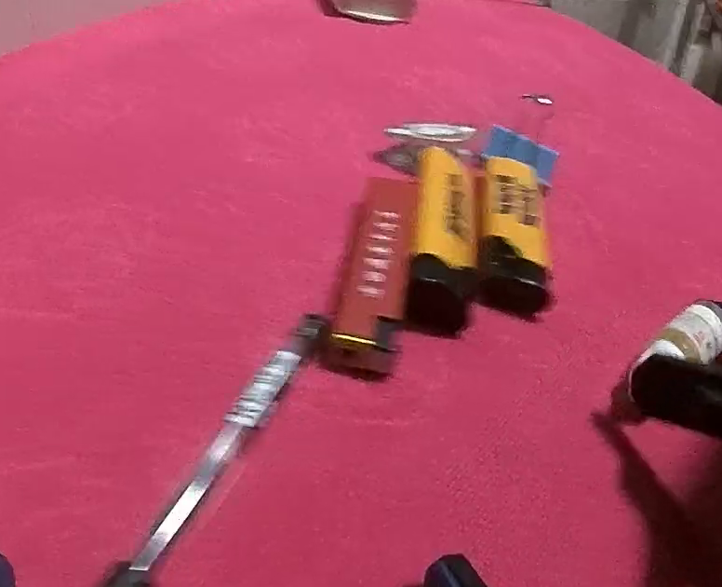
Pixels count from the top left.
Operator: At which pixel can you see a pink-red cloth, and how far away, in centimetres?
Robot: 76,290, 16 cm
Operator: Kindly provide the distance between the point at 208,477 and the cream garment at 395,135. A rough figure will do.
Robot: Not in this picture.
